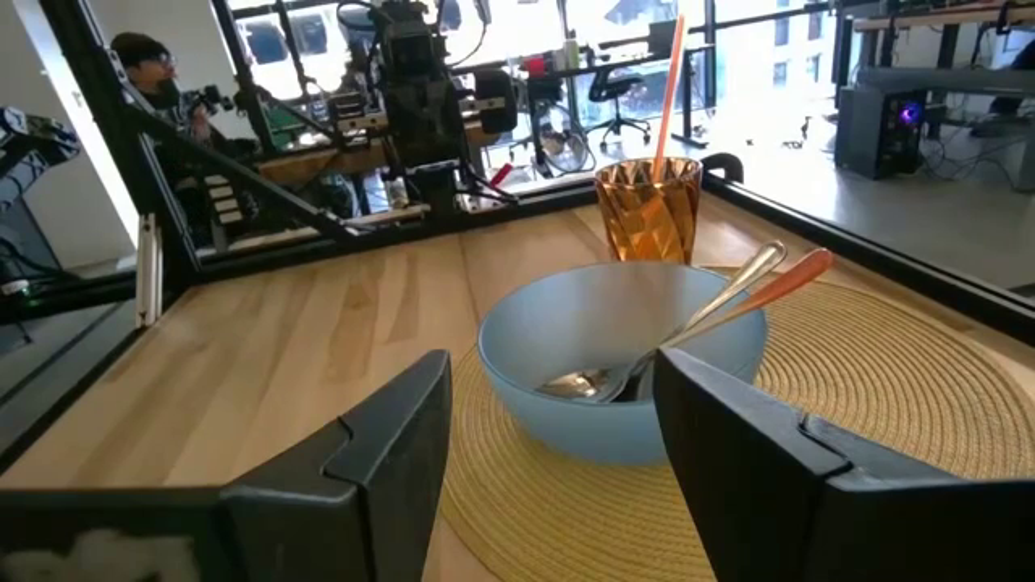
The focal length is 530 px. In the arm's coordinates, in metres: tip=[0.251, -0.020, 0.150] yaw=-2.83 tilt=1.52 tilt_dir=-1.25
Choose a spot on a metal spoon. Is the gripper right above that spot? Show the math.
Metal spoon: pixel (587, 382)
Where the gripper would land: below the image
Error right in the image ≈ 0.010 m
Error up in the image ≈ 0.216 m
Image right, in the arm's axes = (cos(yaw), sin(yaw)) = (cos(-2.83), sin(-2.83)) = (-0.952, -0.307)
Image up, in the arm's axes = (-sin(yaw), cos(yaw)) = (0.307, -0.952)
Move = error right × image right + error up × image up = 0.010 × (-0.952, -0.307) + 0.216 × (0.307, -0.952) = (0.057, -0.209) m
Goal = tip + move = (0.251, -0.020) + (0.057, -0.209) = (0.308, -0.229) m
Distance to move = √(0.057² + (-0.209)²) = 0.217 m
Lined up (within 0.02 m)? 0.217 ≥ 0.02, so no
